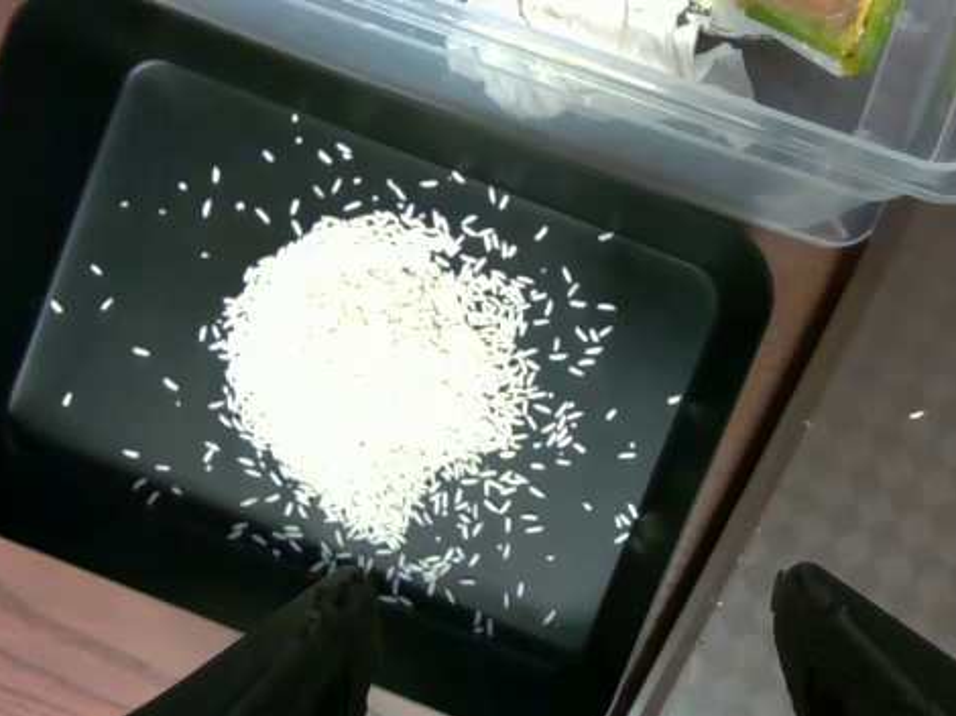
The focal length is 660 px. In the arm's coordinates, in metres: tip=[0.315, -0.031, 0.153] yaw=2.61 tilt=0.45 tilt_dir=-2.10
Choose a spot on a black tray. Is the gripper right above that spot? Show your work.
Black tray: at (25, 470)
Spot straight below the gripper: (567, 453)
Error right in the picture ≈ -0.218 m
Error up in the picture ≈ -0.011 m
Picture right, in the arm's axes = (cos(yaw), sin(yaw)) = (cos(2.61), sin(2.61)) = (-0.862, 0.507)
Picture up, in the arm's axes = (-sin(yaw), cos(yaw)) = (-0.507, -0.862)
Move = error right · picture right + error up · picture up = -0.218 · (-0.862, 0.507) + (-0.011) · (-0.507, -0.862) = (0.193, -0.101) m
New position = tip + move = (0.315, -0.031) + (0.193, -0.101) = (0.508, -0.132) m
Length of the move = √(0.193² + (-0.101)²) = 0.218 m
Lined up (within 0.02 m)? 0.218 ≥ 0.02, so no
